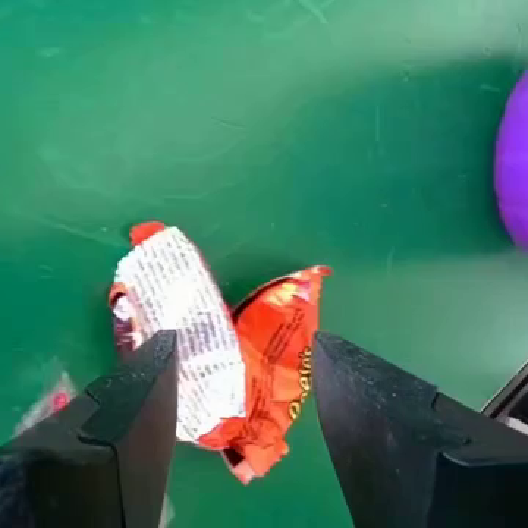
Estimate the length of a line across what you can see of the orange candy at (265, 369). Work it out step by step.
Physical size ≈ 6.9 cm
Edges: (237, 476), (292, 273)
Size in pixels = sqrt((292 - 237)^2 + (476 - 273)^2) = 210 px
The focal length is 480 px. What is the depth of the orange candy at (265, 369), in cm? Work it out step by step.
Depth = focal length * physical size / size in pixels = 480 * 6.9 / 210 = 15.8 cm
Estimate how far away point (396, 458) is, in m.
0.069
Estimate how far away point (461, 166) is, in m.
0.225
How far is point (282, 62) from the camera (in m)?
0.162
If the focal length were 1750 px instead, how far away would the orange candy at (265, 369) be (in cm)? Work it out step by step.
Depth = focal length * physical size / size in pixels = 1750 * 6.9 / 210 = 57.5 cm
